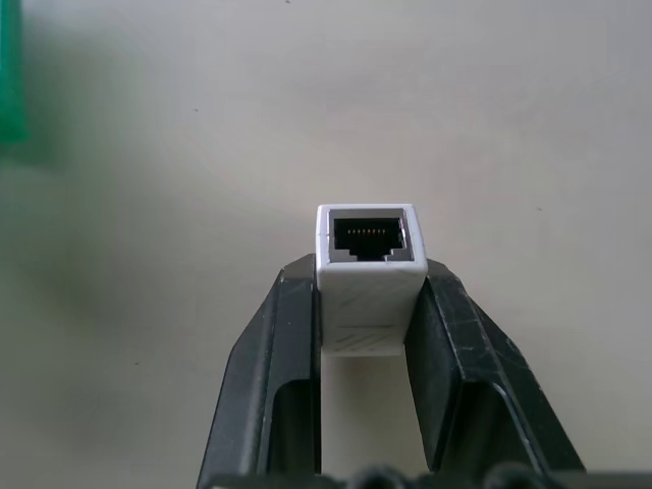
The depth of the white coupler is 7.5 cm.
Based on the photo, the length of the white coupler is estimated at 3.4 cm.
The breadth of the white coupler is about 2.0 cm.
